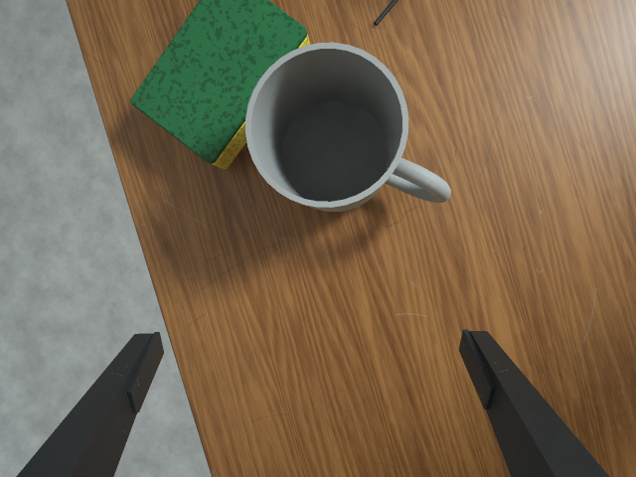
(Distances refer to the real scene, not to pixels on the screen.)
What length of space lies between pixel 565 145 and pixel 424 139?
0.096 m

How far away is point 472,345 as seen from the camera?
0.368 ft

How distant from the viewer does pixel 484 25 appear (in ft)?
0.996

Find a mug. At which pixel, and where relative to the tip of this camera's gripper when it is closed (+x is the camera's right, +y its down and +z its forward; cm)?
(334, 130), offset (1.3, -10.5, 19.2)

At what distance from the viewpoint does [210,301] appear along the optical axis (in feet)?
1.074

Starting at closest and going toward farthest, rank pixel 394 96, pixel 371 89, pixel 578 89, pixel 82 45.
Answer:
pixel 394 96, pixel 371 89, pixel 578 89, pixel 82 45

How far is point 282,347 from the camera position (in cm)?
32.4

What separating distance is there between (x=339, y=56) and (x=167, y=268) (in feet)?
0.657

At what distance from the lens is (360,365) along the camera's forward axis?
0.320 metres

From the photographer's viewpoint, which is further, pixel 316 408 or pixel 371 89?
pixel 316 408

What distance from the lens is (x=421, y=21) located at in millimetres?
307

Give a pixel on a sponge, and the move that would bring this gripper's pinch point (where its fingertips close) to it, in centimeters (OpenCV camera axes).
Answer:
(217, 74), offset (-6.4, -13.5, 16.5)

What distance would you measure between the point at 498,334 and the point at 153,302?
1012 millimetres

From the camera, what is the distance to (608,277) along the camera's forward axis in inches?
11.94

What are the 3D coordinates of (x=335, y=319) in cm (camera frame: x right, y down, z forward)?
(1.3, 5.9, 32.0)

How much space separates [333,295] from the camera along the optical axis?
0.320 meters

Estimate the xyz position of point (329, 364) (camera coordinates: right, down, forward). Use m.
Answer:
(0.008, 0.093, 0.322)

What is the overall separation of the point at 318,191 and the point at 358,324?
0.101m

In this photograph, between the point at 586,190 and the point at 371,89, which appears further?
the point at 586,190
